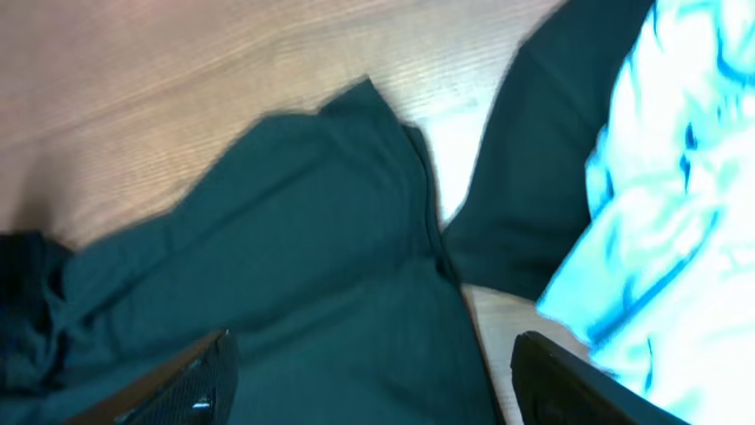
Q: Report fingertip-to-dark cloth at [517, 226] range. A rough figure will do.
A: 20 centimetres.
